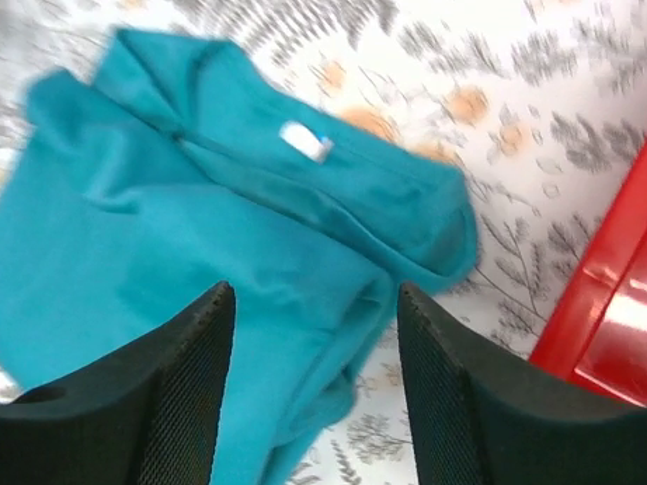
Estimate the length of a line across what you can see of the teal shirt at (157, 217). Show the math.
Actual size ≈ 22.7 cm
Edges: (28, 110), (354, 380)
Size in pixels = √((354 - 28)² + (380 - 110)²) = 423 px
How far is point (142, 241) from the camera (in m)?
0.262
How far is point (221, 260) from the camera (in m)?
0.235
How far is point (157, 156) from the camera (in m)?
0.293
